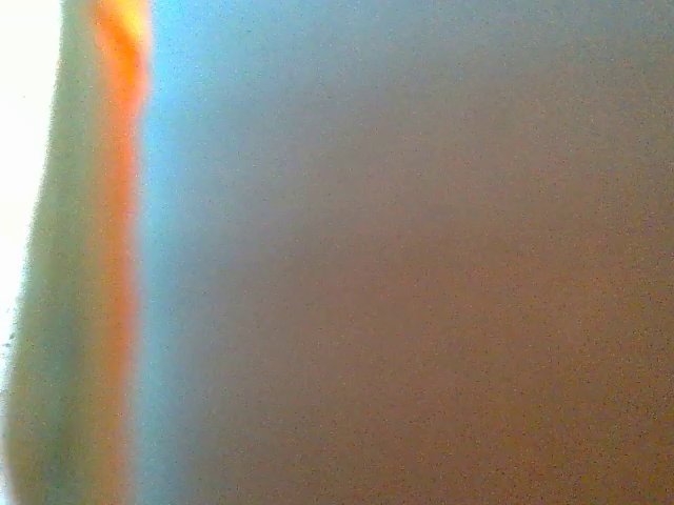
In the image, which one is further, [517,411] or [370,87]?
[370,87]

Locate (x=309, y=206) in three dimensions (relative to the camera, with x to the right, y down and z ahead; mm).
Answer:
(-8, -13, 117)

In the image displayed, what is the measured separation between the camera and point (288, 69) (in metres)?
0.133

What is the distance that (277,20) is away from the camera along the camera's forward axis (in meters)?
0.140

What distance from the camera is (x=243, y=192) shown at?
12.1 cm

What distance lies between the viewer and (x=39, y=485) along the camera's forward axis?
0.102 meters

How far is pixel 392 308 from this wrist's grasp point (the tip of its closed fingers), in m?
0.027

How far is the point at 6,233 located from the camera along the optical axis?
124mm

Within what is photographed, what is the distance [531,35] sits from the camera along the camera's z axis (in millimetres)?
128

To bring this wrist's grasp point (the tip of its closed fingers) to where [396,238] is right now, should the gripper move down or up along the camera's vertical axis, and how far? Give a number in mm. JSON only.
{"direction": "up", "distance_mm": 38}

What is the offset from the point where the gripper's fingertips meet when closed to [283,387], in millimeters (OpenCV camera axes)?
(-14, -1, 8)

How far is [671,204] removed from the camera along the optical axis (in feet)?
0.352

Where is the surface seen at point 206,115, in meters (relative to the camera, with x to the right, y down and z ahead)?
(-0.042, -0.044, 0.131)

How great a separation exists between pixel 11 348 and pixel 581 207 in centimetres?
16.1

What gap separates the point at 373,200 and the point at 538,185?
0.046 metres

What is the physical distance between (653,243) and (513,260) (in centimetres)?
3.6

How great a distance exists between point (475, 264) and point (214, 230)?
7.3 centimetres

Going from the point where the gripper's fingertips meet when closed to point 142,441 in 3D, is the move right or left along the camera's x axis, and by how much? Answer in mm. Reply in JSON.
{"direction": "left", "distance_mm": 50}

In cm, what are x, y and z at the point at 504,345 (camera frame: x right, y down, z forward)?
(4.1, 2.3, 10.1)

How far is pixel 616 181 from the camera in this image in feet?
0.363

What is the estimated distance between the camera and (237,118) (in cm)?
13.0

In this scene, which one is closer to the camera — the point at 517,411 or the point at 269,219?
the point at 517,411

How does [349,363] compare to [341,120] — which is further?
[341,120]

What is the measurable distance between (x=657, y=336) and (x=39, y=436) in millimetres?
157

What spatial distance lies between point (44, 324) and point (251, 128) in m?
0.082
